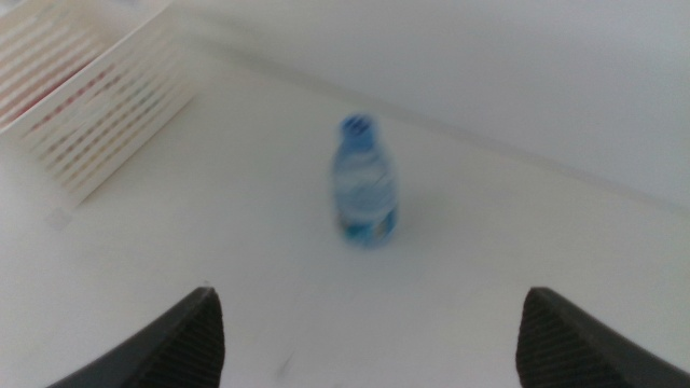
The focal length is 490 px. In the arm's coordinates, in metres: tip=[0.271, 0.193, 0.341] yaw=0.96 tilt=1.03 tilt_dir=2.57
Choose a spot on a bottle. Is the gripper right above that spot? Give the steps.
Bottle: pixel (364, 188)
Where the gripper would land: below the picture
Error right in the picture ≈ -0.004 m
Error up in the picture ≈ 0.241 m
Picture right, in the arm's axes = (cos(yaw), sin(yaw)) = (cos(0.96), sin(0.96)) = (0.574, 0.819)
Picture up, in the arm's axes = (-sin(yaw), cos(yaw)) = (-0.819, 0.574)
Move = error right × picture right + error up × picture up = -0.004 × (0.574, 0.819) + 0.241 × (-0.819, 0.574) = (-0.200, 0.135) m
Target = tip + move = (0.271, 0.193) + (-0.200, 0.135) = (0.071, 0.328) m
Distance to move = √((-0.200)² + 0.135²) = 0.241 m
Lined up (within 0.02 m)? 0.241 ≥ 0.02, so no
